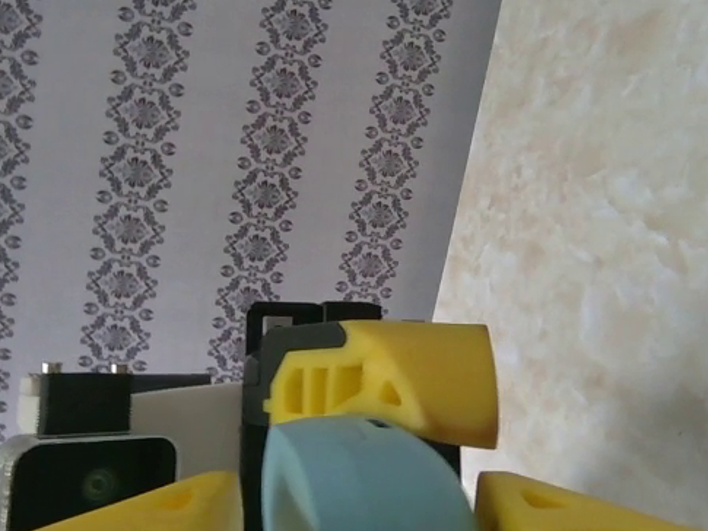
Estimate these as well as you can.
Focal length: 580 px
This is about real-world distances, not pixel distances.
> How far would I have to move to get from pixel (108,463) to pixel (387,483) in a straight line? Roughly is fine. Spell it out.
nine centimetres
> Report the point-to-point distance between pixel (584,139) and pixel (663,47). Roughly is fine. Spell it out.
eight centimetres
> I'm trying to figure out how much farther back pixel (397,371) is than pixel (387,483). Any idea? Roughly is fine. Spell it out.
three centimetres
